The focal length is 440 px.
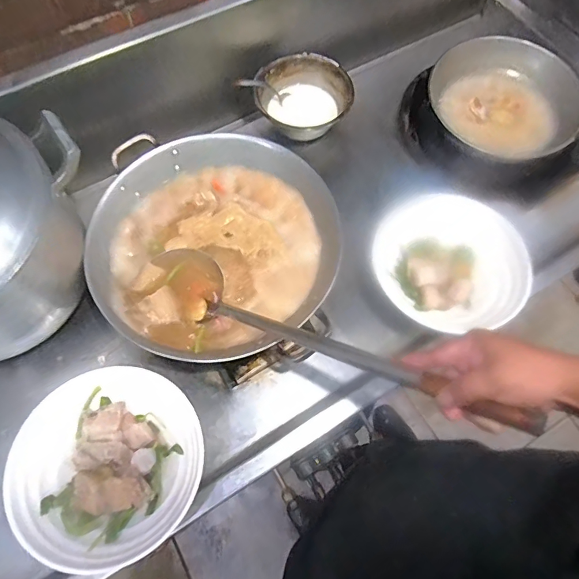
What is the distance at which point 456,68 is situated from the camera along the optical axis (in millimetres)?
813

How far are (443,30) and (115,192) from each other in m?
0.89

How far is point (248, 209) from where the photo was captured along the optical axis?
690mm

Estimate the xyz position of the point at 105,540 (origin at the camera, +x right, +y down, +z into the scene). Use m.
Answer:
(-0.216, 0.295, 0.513)

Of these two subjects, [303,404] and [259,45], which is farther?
[259,45]

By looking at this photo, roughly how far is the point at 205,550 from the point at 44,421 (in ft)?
2.91

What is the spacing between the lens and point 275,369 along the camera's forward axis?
65.9cm

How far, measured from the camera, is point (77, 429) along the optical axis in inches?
22.50

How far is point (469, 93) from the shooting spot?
0.84 metres

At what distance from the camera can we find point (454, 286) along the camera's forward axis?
67.8 cm

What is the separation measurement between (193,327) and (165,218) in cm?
19.6

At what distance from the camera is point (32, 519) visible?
0.50 m

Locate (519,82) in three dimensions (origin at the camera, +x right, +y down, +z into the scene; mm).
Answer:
(448, -403, 847)

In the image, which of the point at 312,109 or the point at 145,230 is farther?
the point at 312,109

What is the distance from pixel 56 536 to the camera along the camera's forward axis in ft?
1.65

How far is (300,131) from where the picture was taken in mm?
781

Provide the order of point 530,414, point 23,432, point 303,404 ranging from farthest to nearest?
point 303,404
point 23,432
point 530,414

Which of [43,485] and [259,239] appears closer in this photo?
[43,485]

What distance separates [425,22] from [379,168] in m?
0.49

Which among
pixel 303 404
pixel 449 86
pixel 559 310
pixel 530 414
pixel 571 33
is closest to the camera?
pixel 530 414

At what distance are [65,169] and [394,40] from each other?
869 millimetres

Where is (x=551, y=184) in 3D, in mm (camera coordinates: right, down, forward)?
(474, -190, 790)

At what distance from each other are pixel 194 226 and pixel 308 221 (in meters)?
0.18
